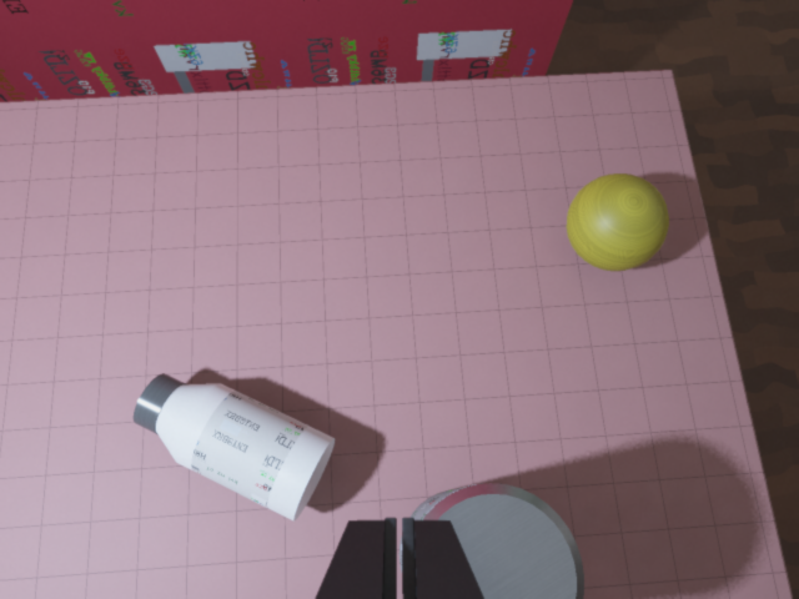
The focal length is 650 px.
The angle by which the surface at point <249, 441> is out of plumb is 83°.
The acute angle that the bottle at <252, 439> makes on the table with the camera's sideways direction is 25°.
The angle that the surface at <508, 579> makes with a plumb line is 90°.
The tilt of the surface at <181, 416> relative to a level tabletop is 26°.
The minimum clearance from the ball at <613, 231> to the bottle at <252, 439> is 17 centimetres.
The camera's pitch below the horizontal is 73°.
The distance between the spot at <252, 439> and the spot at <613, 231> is 22 centimetres.
